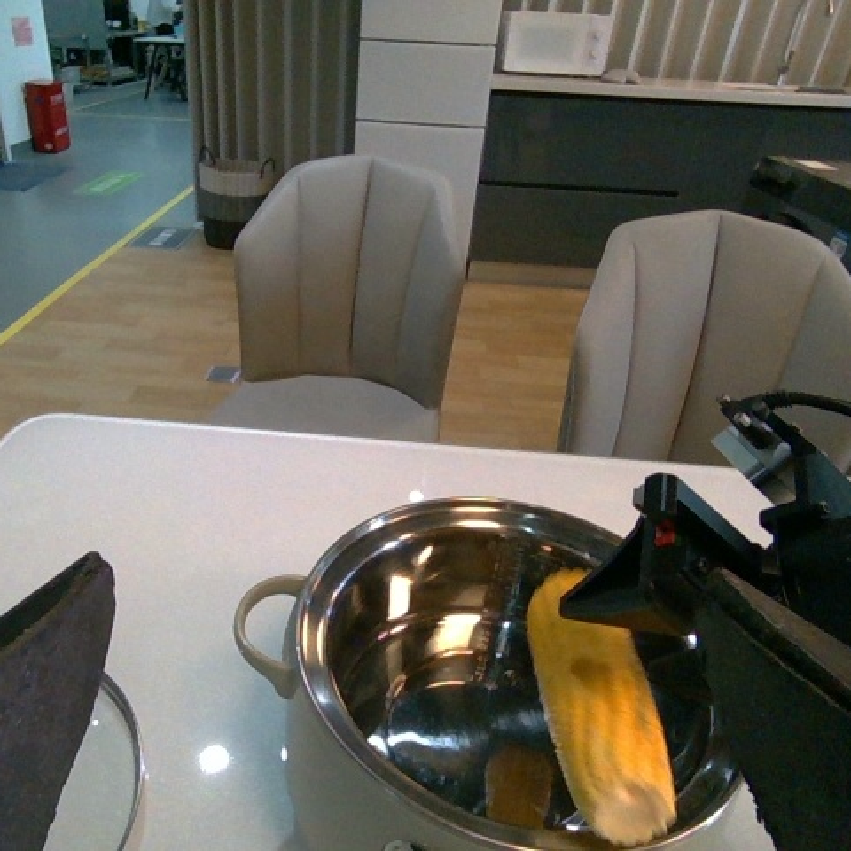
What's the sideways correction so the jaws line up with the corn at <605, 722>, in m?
right 0.109
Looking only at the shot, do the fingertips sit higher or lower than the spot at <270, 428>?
lower
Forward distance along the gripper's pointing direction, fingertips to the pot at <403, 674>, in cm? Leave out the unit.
24.0
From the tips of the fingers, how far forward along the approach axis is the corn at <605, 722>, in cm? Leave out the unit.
12.6
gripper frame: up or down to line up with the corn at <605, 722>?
down
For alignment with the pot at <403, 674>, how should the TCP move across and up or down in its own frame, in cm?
right 3.4, then down 29.1
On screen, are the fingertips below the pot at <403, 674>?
no
